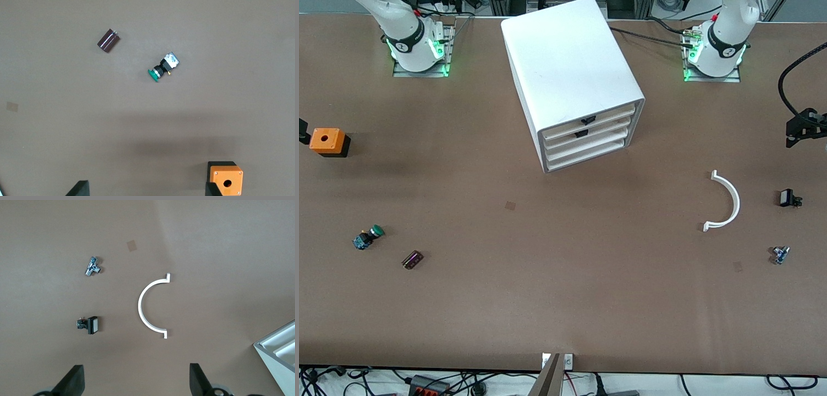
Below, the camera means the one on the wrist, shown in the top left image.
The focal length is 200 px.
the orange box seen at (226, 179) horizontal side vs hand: Right
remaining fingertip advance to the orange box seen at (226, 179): 0.34 m
